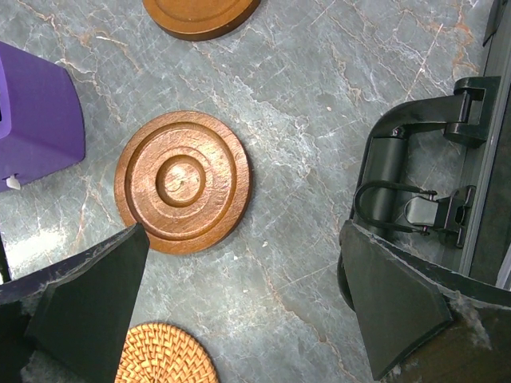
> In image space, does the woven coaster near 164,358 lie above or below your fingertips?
below
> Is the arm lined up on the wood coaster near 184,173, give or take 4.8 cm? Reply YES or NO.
NO
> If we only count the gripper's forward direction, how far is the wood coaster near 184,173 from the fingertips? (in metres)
0.098 m
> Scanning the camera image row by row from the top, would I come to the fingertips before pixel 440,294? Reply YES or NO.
YES
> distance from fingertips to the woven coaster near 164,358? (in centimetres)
15.8 cm
